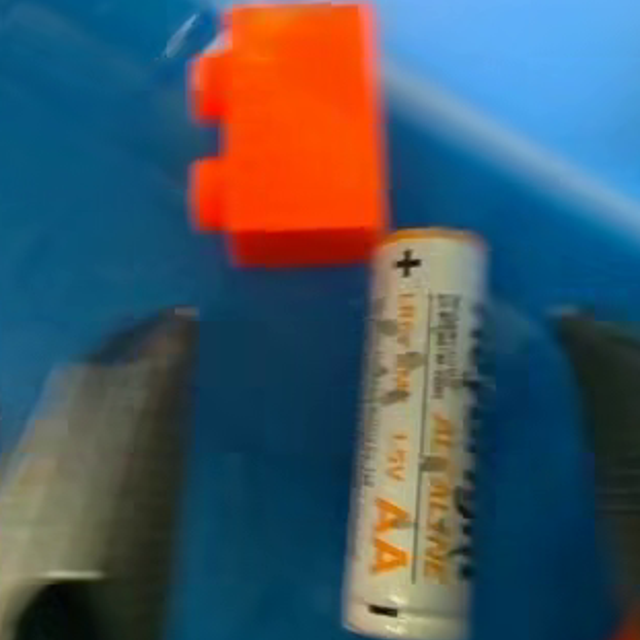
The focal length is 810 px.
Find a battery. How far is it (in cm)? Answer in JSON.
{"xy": [414, 484], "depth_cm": 10.2}
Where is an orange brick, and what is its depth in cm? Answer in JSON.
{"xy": [295, 194], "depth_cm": 10.8}
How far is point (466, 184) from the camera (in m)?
0.120
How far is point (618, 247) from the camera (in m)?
0.117
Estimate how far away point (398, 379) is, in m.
0.106
